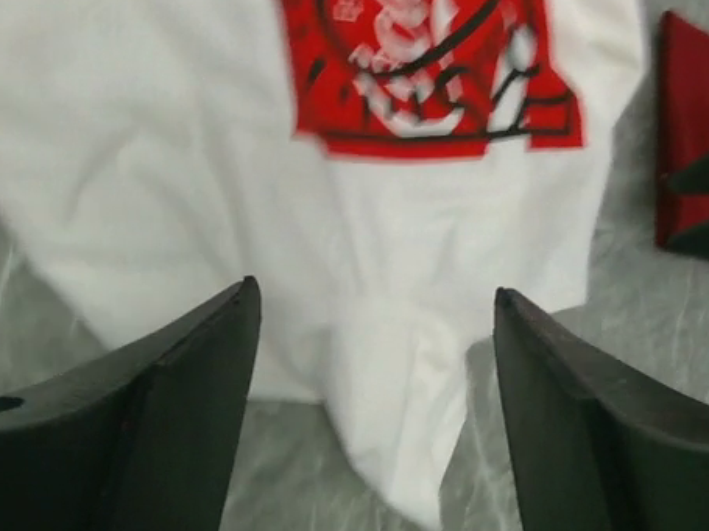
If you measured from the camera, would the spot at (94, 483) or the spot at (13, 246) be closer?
The spot at (94, 483)
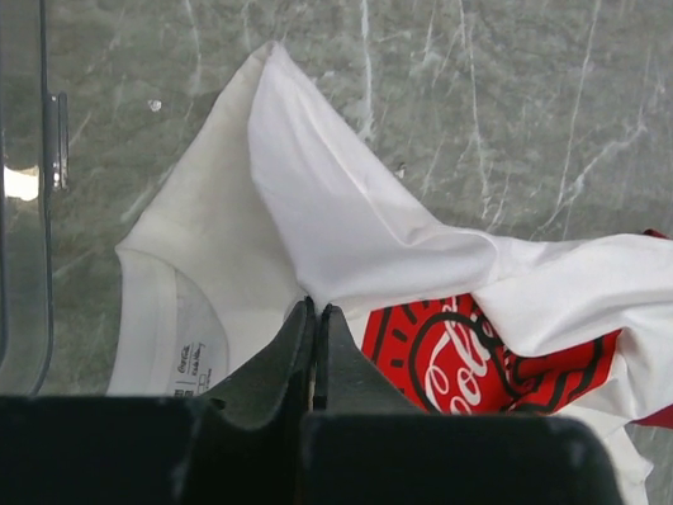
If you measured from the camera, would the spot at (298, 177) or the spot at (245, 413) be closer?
The spot at (245, 413)
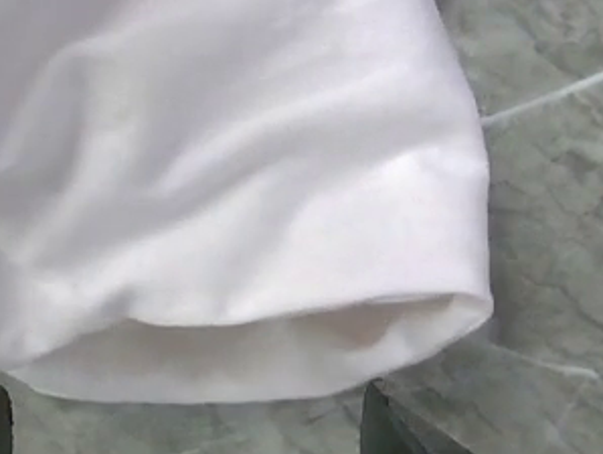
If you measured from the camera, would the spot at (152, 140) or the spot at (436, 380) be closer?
The spot at (152, 140)
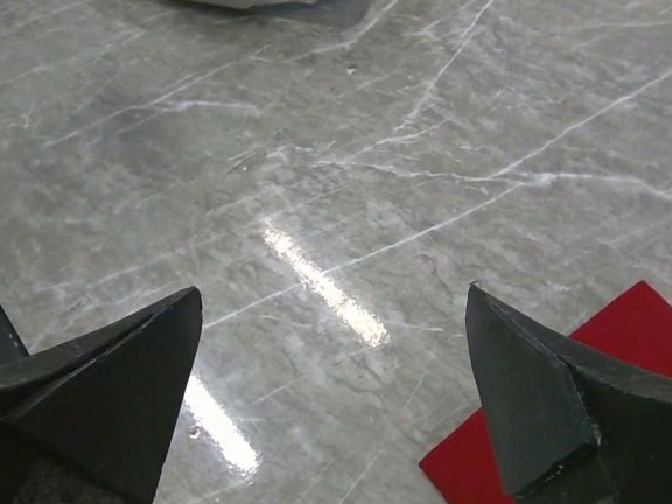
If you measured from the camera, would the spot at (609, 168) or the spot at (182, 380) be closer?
The spot at (182, 380)
